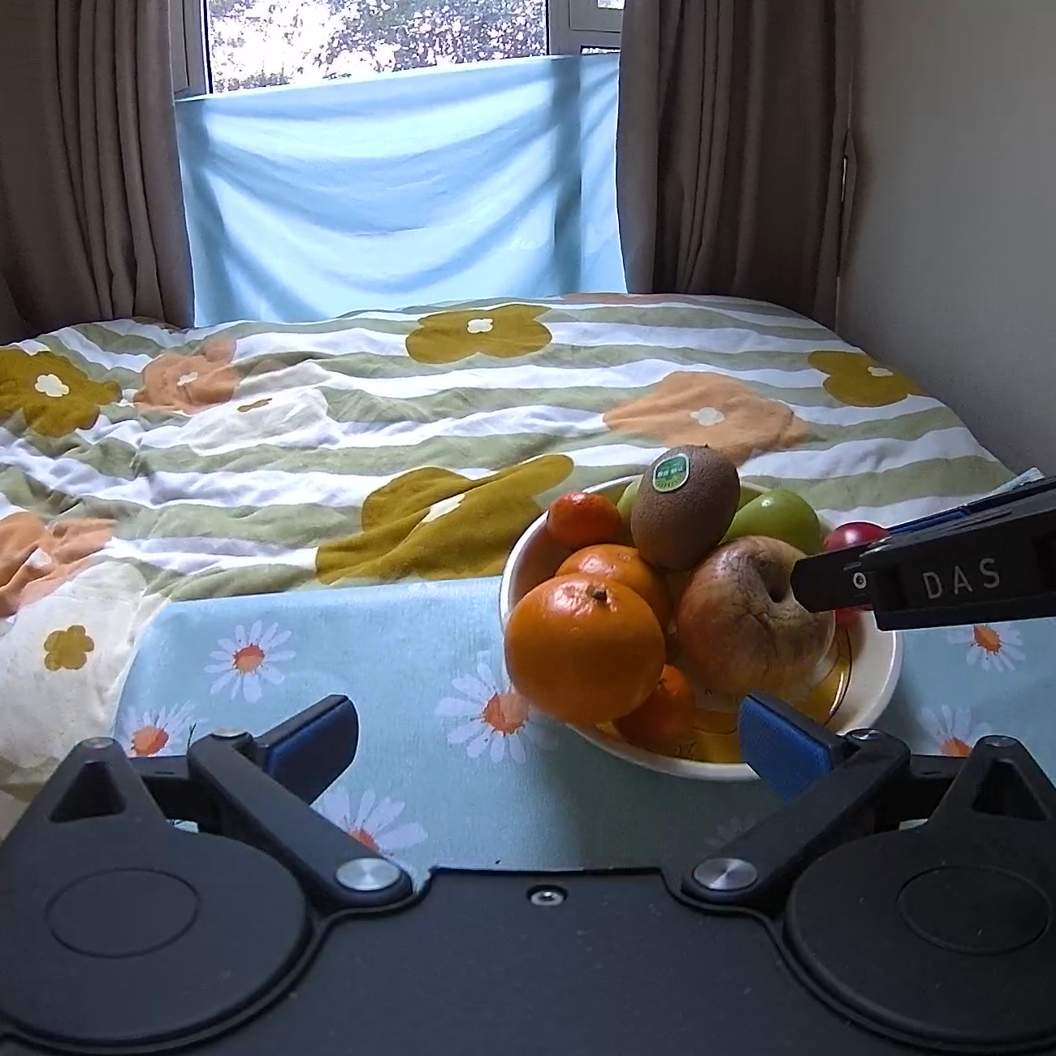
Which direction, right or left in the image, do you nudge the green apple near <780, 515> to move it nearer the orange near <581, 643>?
left
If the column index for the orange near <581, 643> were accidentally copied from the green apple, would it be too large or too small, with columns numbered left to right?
too large
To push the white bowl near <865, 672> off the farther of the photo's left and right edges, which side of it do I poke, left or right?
right
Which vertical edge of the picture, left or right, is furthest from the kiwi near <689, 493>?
left
